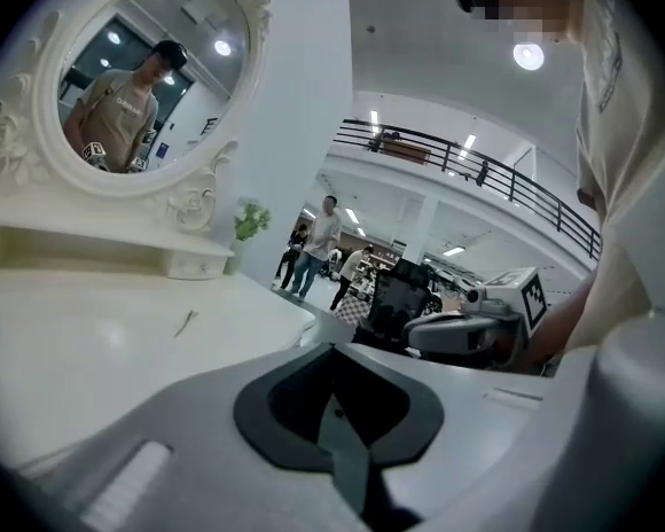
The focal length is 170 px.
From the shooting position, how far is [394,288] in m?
1.280

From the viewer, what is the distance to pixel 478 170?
2255 millimetres

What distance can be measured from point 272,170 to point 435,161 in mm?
3006

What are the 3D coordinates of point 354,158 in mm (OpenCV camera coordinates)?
(385, -1829, 2645)

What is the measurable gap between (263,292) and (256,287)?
0.042m

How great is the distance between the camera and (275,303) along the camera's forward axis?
1.650 feet

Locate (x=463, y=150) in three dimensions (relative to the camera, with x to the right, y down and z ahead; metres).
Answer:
(2.320, -2.010, 2.257)

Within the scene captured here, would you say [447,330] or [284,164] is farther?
[284,164]

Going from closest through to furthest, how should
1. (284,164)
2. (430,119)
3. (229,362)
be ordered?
(229,362) < (284,164) < (430,119)

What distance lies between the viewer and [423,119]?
10.129ft

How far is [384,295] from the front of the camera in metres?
1.272

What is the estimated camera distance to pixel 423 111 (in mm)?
2918

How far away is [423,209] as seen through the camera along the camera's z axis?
225.6 centimetres

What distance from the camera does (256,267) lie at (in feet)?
2.654

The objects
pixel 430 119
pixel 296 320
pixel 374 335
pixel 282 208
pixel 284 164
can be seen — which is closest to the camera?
pixel 296 320

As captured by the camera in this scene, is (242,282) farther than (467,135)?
No

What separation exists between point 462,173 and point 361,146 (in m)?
1.841

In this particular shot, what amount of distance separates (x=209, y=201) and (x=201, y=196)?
32 millimetres

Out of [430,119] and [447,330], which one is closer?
[447,330]

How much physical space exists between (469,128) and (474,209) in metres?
2.661

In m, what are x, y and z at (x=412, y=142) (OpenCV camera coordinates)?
(1.448, -2.220, 2.556)

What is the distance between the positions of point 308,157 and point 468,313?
3.087 ft

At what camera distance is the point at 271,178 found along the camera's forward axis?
647 mm
